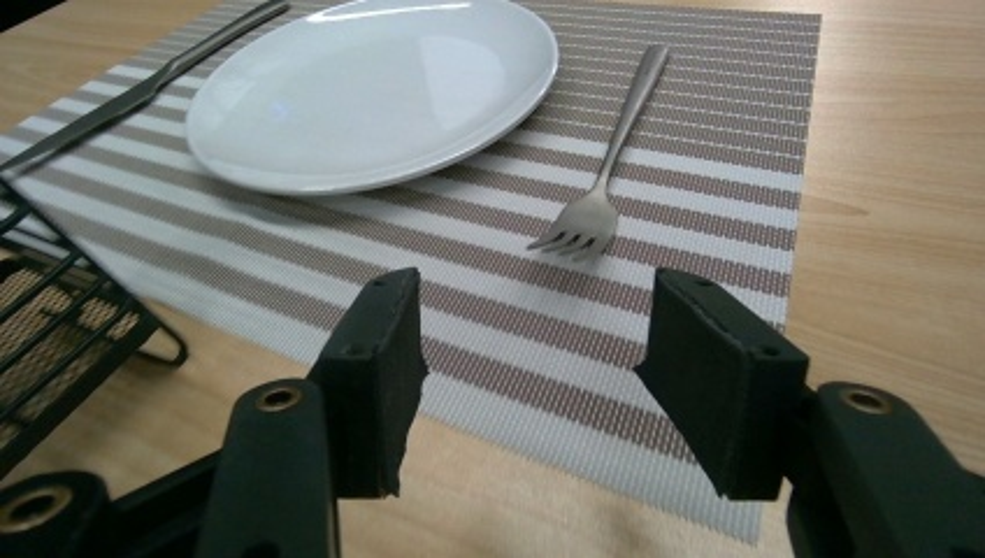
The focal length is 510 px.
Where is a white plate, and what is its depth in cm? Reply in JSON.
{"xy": [384, 87], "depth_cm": 28.6}
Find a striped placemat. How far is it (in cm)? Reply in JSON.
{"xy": [259, 261], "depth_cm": 21.4}
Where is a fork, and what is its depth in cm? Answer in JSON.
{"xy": [579, 235], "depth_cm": 19.9}
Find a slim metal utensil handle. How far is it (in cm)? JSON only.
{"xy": [653, 56], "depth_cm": 27.1}
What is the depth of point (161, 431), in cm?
16.8
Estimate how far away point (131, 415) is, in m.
0.174
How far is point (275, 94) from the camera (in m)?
0.293
